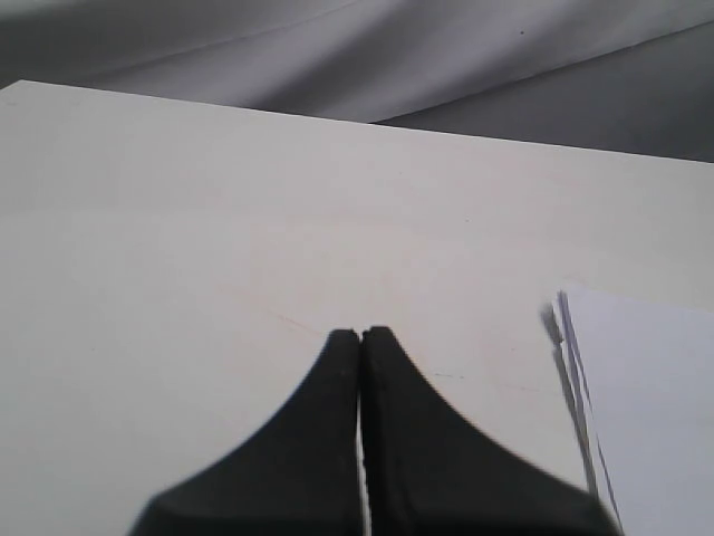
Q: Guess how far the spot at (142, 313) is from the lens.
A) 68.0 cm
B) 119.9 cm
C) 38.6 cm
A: C
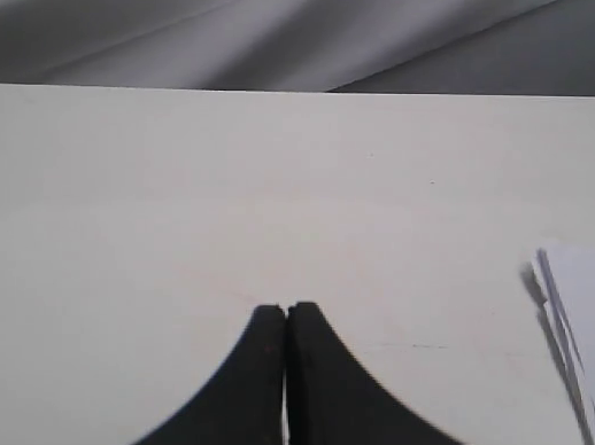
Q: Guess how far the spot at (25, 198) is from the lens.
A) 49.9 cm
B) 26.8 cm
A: A
